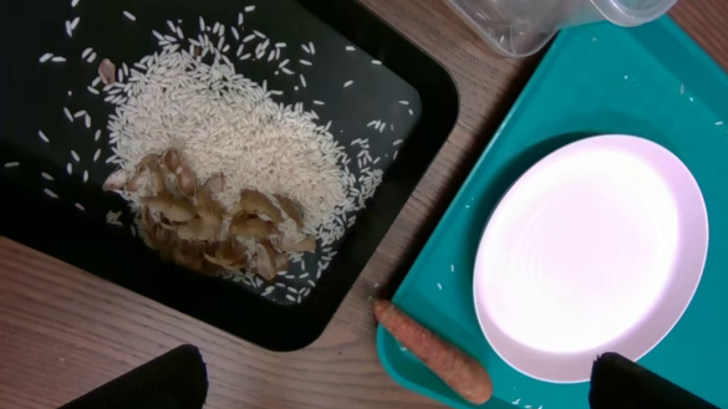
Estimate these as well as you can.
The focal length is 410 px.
> gripper to the black tray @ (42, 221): go left or go right?
A: left B: right
A: left
> Is the white bowl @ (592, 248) to the gripper's left or to its right?
A: right B: left
A: right
> Which direction, left or right, aligns the end effector with the carrot?
A: right B: left
A: right
> How much distance separates the camera from the white bowl?
A: 30 cm B: 47 cm
A: 30 cm
